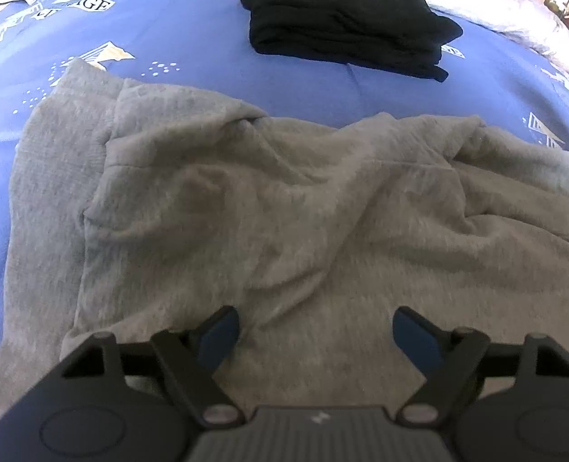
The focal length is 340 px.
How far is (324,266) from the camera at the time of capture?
15.9 cm

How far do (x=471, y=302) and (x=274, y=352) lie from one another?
0.371ft

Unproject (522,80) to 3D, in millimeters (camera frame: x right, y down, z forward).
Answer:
(437, -288, 465)

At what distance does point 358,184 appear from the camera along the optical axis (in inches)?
6.95

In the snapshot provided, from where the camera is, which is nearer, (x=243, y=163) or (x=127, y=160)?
(x=127, y=160)

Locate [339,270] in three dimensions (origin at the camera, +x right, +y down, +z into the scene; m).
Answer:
(0.028, 0.020, 0.167)

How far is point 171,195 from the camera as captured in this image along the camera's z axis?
0.517 feet

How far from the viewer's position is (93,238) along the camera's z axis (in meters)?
0.144

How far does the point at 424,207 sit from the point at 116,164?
0.559 feet

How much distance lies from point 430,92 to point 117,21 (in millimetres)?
415

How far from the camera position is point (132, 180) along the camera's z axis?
0.494 ft

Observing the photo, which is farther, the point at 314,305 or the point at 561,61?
the point at 561,61

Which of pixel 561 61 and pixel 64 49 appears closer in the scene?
pixel 64 49

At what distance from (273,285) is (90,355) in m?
0.089

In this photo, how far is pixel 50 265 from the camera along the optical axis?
0.146 m

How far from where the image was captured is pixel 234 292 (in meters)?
0.152

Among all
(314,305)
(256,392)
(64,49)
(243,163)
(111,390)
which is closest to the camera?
(111,390)

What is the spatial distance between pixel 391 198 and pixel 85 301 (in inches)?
6.73

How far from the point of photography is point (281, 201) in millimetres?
177

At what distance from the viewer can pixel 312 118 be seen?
26.6cm

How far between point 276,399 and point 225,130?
0.449 feet

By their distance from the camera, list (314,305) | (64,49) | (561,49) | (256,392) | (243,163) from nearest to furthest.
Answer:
(256,392) < (314,305) < (243,163) < (64,49) < (561,49)

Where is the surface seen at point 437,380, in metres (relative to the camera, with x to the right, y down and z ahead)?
(0.035, 0.035, 0.066)
